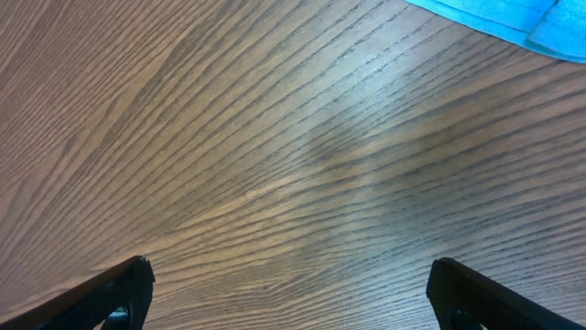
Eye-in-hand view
[INFO] the light-blue garment at (542, 24) forward offset from the gripper tips along the gripper's pointing direction (centimeters): 7.4
[INFO] the light-blue garment at (542, 24) side relative to gripper (left/right): right
[INFO] Image up/down needed from the tool axis for the light-blue garment at (542, 24): up
